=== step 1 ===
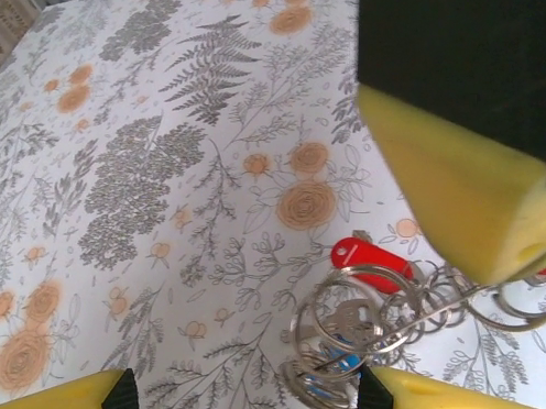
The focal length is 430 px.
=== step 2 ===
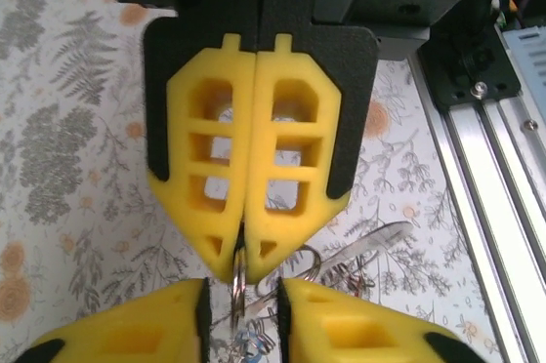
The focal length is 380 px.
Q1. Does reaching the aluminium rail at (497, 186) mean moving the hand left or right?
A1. I'm going with right.

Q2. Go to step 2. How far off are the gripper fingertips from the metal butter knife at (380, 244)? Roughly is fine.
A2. I'd put it at 0.26 m.

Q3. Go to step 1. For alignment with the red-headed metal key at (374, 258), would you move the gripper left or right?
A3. right

